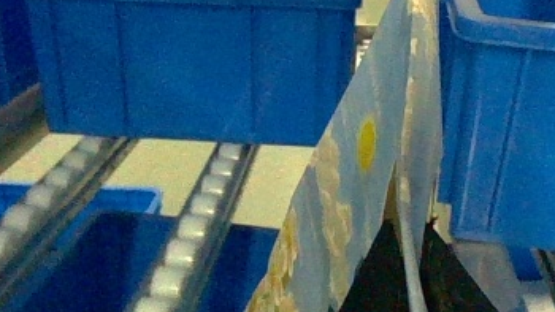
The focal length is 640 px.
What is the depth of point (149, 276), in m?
0.477
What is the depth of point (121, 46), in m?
0.626
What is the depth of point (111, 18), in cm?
61.4
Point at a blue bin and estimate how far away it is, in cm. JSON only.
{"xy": [122, 15], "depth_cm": 61.3}
